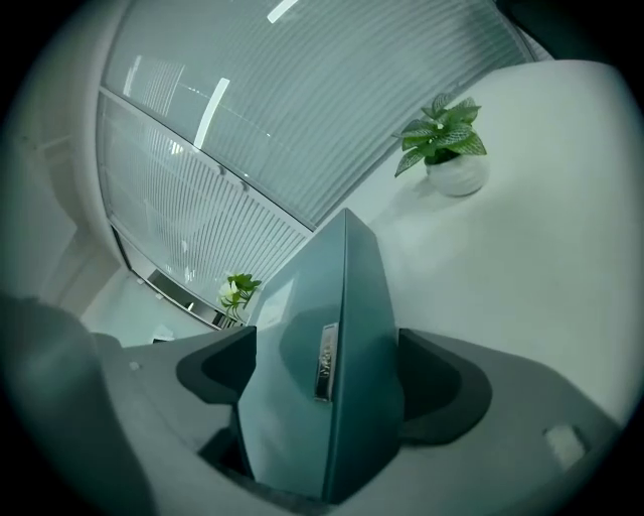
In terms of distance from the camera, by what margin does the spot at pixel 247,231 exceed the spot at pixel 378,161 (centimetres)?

approx. 19.7 cm

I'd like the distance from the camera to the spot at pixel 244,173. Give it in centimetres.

approx. 41.8 cm

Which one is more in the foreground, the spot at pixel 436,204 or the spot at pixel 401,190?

the spot at pixel 436,204

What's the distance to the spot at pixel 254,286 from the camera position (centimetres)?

approx. 35.3 cm

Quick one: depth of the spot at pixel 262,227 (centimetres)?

approx. 53.9 cm

